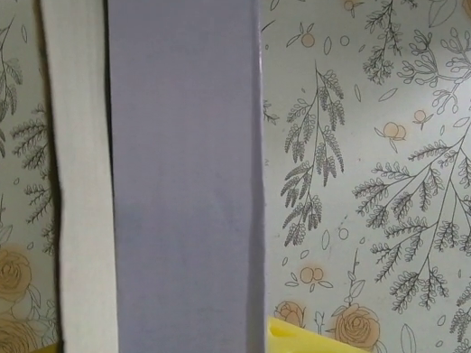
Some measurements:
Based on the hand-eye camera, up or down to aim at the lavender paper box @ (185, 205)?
For pointing at the lavender paper box @ (185, 205), the required shift in the wrist image is up.
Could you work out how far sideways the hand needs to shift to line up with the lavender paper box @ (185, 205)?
Centering the tool tip on the lavender paper box @ (185, 205) calls for a sideways translation of 2 mm left.
